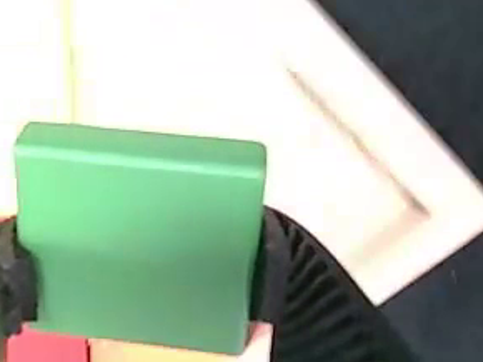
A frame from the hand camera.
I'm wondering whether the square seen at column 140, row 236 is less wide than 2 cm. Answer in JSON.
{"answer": false}
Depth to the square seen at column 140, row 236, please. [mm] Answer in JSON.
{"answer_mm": 117}
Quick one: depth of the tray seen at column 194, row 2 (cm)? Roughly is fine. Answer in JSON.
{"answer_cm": 15}
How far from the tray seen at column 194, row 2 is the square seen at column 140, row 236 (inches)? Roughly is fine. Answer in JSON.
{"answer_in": 2}
